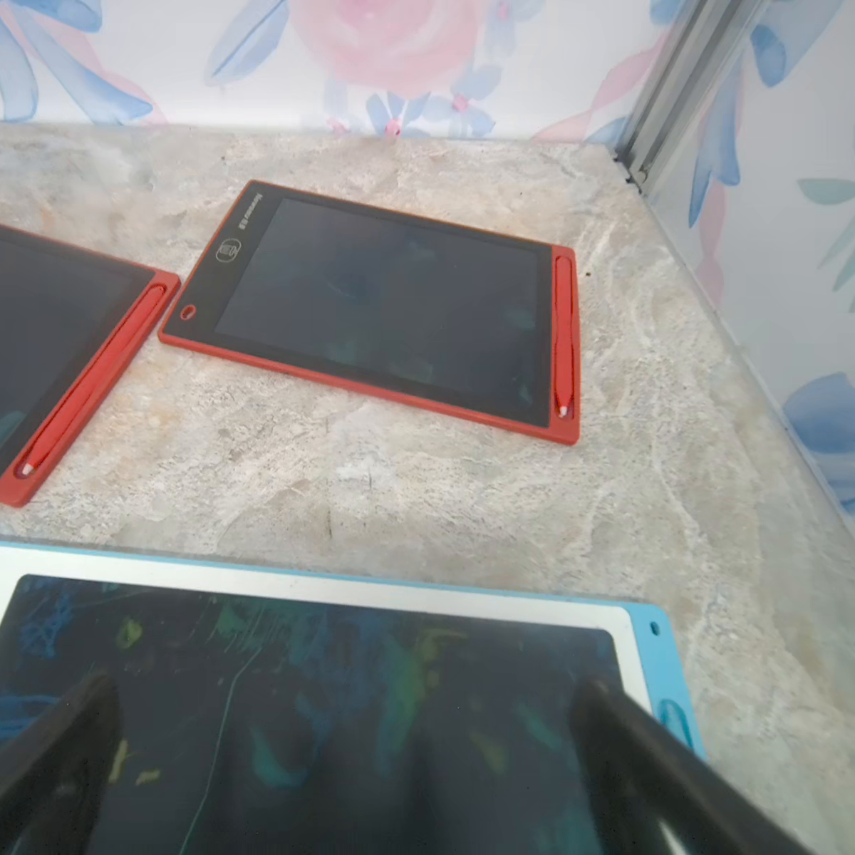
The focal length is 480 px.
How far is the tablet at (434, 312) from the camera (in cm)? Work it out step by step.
Actual span: about 23.3 cm
Edges: (202, 256), (578, 348)
Span in the image = sqrt((578 - 202)^2 + (348 - 256)^2) = 387 px
Distance = focal length * actual span / span in the image = 480 * 23.3 / 387 = 28.9 cm
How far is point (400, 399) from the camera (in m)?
0.252
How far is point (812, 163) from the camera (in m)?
0.308
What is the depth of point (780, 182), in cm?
32.9
